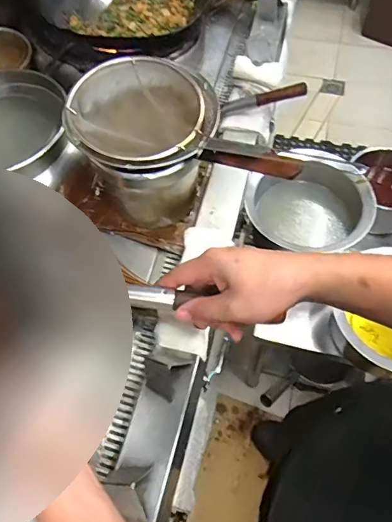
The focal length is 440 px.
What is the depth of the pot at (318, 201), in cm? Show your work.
Opposite edges: (243, 204), (377, 204)
Actual span ≈ 30.8 cm
Apparent span = 377 - 243 = 134 px
Depth = focal length * actual span / apparent span = 440 * 30.8 / 134 = 101.1 cm
